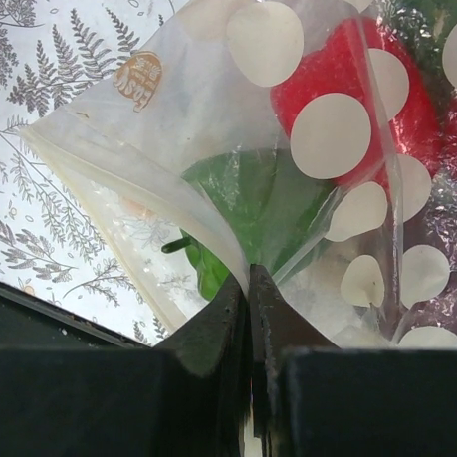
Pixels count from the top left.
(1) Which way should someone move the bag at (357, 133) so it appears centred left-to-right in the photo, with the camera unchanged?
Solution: Left
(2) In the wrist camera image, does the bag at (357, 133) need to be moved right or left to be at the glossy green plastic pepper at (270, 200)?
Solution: Left
